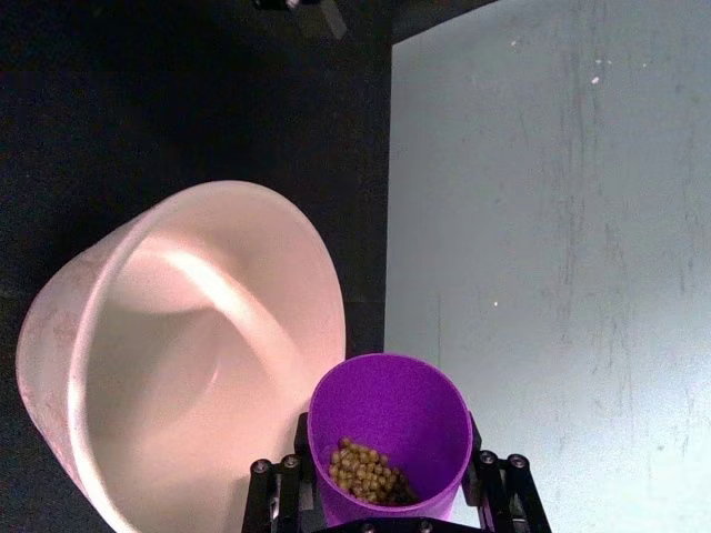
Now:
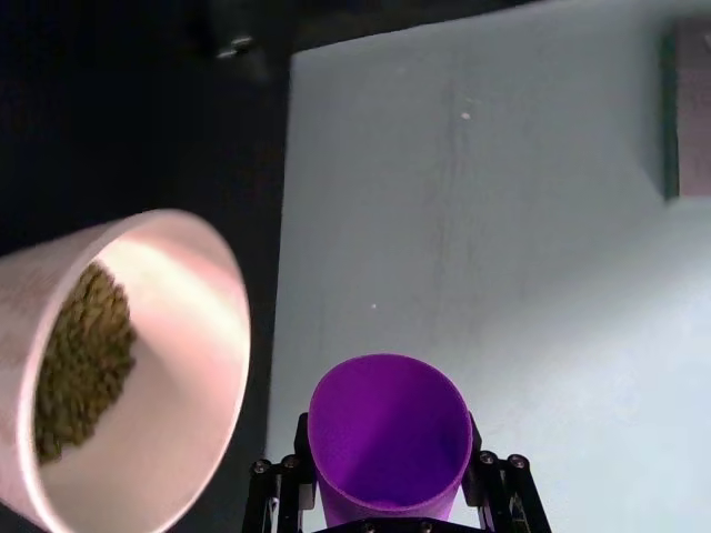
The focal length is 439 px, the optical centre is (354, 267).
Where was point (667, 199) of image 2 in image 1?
out of view
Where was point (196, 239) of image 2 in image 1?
[275, 216]
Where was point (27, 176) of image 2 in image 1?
[119, 166]
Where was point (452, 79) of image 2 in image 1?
[576, 41]
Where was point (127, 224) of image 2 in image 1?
[190, 195]
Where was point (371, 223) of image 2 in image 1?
[487, 213]
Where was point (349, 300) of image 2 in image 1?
[466, 297]
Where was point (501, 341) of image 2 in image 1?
[655, 341]
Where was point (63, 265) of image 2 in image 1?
[120, 238]
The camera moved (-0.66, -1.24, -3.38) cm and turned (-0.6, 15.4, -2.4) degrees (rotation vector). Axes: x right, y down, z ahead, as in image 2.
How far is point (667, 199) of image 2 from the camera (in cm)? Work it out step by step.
Same point in image 1: out of view, so can't triangulate
Depth: about 65.2 cm
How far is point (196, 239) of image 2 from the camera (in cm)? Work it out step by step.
Same point in image 1: (275, 216)
Lens distortion: small
Corrected for the turn = (275, 216) rotated by (0.6, -15.4, 2.4) degrees = (146, 200)
Parallax in x = 146 - 196 = -50 px
Pixels from centre = 146 - 354 = -208 px
Depth = (focal length * move right - pixels from centre * move ahead) / parallax = (439 * (-0.66) - (-208) * (-3.38)) / (-50) = (-289.74 - 703.04) / (-50) = -992.78 / (-50) = 19.9 cm
